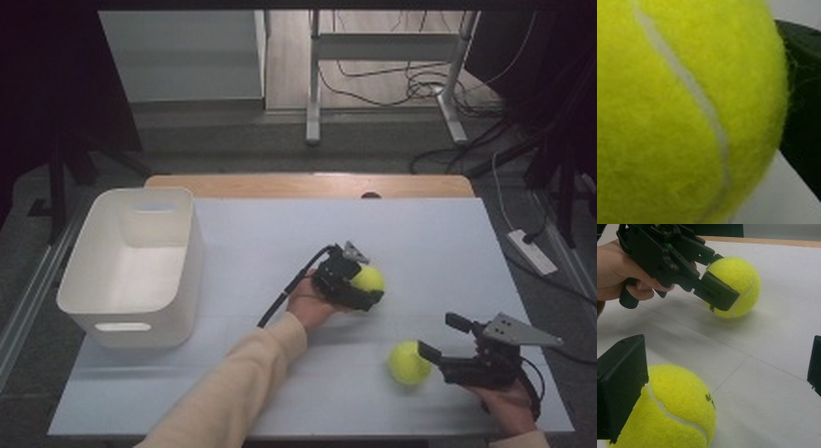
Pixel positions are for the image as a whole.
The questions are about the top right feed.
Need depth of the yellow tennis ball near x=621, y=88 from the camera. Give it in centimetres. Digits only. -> 7.3
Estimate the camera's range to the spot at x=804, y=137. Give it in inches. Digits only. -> 4.0
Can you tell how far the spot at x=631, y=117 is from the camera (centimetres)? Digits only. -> 7.4
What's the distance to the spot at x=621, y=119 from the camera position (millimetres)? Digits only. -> 74
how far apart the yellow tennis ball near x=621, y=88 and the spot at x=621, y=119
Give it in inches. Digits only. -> 0.2
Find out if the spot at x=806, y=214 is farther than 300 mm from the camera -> Nope.
